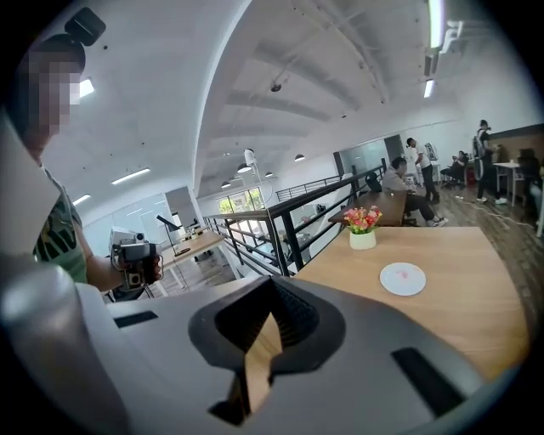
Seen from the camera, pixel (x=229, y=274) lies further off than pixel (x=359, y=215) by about 1.5 m.
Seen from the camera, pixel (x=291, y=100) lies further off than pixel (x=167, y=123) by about 0.9 m.
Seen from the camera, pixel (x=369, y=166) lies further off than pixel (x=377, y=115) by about 2.1 m.
